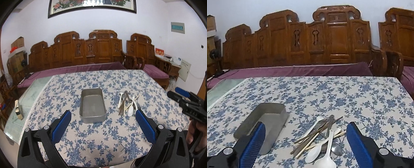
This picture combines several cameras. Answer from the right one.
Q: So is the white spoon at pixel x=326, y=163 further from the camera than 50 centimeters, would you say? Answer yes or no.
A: No
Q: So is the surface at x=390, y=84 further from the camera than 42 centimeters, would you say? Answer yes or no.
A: Yes
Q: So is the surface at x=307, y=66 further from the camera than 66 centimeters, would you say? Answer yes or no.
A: Yes
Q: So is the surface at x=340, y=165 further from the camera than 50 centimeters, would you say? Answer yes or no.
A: No
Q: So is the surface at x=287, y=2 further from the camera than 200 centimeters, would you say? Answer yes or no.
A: No
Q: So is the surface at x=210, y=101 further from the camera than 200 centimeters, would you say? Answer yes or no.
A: No
